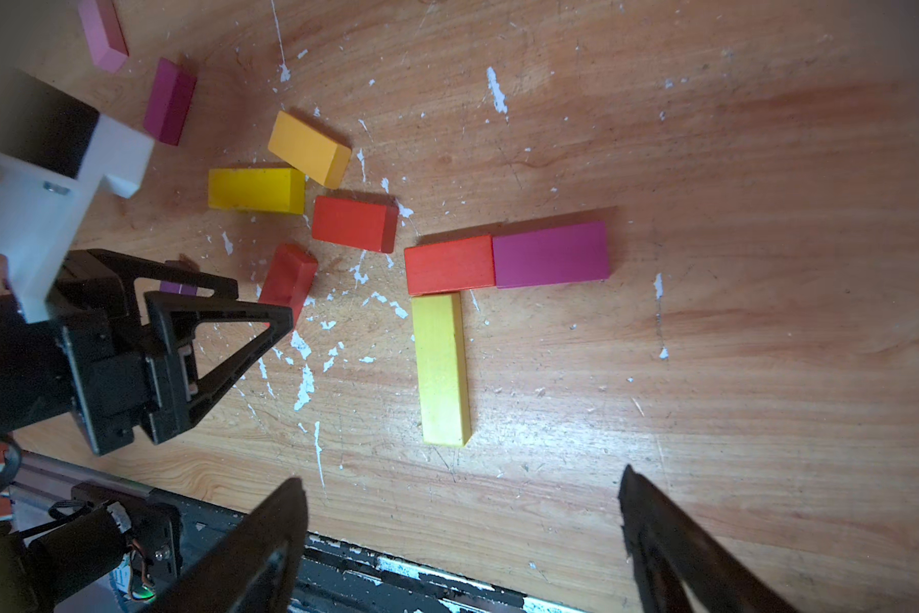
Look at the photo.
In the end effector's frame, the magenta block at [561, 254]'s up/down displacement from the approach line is 26 millimetres up.
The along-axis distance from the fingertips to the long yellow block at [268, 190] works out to 199 millimetres.
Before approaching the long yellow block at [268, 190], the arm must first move 148 millimetres left and 42 millimetres up.
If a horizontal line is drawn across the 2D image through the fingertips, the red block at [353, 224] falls above it.
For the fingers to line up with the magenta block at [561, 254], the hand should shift 50 millimetres right.
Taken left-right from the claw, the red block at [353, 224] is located 77 millimetres left.
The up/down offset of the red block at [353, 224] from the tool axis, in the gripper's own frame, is 27 millimetres up.
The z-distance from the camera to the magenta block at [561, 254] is 184 millimetres.
